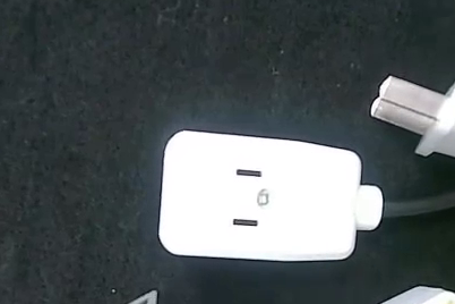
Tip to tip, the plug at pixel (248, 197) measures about 2.2 inches.
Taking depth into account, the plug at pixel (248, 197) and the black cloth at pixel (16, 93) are 2.8 inches apart.
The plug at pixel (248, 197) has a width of 1.1 inches.
